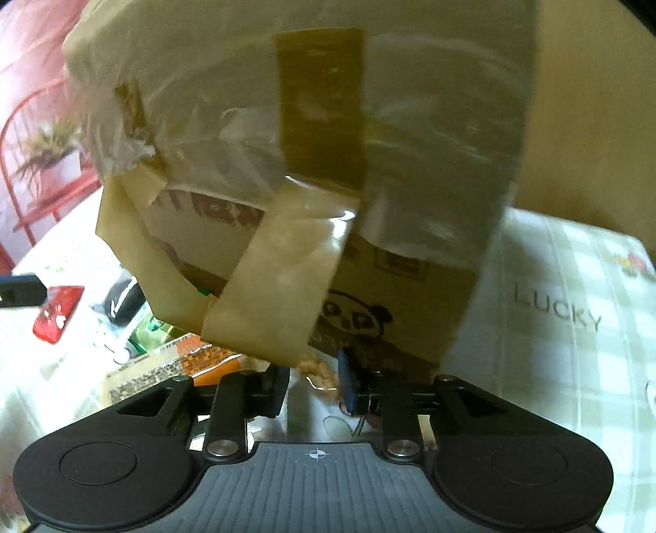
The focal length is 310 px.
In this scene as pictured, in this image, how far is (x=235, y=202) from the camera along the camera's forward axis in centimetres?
13.6

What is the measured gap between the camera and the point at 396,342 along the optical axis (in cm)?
15.4

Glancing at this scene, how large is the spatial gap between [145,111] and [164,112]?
1.7cm

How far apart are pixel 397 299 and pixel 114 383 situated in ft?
0.62

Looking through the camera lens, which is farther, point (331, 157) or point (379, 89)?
point (331, 157)

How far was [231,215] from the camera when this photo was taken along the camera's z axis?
0.15 meters

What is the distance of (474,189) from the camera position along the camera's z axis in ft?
0.26

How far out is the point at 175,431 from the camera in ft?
0.21

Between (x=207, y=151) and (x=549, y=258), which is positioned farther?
(x=549, y=258)

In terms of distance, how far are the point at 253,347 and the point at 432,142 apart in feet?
0.27

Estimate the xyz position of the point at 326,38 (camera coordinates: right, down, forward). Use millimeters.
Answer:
(2, -70, 66)

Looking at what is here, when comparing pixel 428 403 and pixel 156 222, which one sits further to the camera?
pixel 156 222

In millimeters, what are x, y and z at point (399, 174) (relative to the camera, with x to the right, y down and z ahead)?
(25, -35, 89)

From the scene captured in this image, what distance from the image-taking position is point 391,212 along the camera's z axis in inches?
3.96

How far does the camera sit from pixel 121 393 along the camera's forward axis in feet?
0.54

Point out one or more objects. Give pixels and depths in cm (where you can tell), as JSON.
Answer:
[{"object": "crumbly snack packet", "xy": [317, 375]}, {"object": "box", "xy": [311, 163], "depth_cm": 10.1}]

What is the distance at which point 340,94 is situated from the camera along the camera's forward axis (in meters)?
0.08

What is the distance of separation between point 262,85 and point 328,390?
0.17 meters
